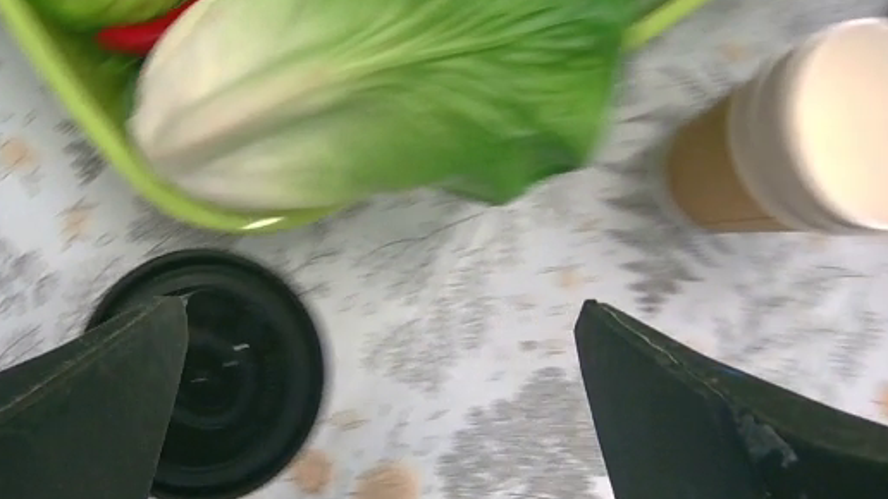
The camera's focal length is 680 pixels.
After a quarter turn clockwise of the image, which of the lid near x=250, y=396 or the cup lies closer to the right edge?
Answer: The cup
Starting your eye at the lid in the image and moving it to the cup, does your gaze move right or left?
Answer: Right
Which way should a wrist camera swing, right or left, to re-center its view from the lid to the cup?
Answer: Right
